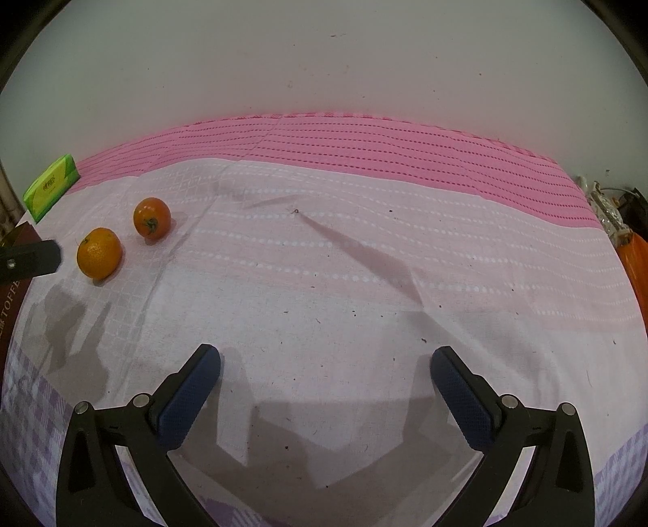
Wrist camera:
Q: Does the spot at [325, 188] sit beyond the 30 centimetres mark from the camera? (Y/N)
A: N.
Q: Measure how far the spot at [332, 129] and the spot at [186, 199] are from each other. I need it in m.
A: 0.177 metres.
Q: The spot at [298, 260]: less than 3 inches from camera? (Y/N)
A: N.
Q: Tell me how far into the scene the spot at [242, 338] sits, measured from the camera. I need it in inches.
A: 4.4 inches.
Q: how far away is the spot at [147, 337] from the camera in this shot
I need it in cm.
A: 10.7 centimetres.
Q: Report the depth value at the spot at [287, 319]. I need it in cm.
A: 11.8 centimetres.
